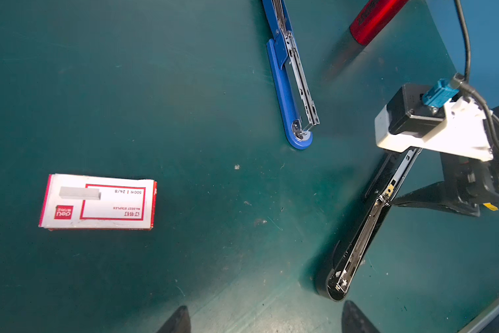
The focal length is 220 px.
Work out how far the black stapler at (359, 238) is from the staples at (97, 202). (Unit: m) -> around 0.251 m
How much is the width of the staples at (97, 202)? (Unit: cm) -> around 3.7 cm
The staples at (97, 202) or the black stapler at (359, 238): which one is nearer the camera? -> the staples
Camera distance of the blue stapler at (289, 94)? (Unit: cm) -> around 27.9 cm
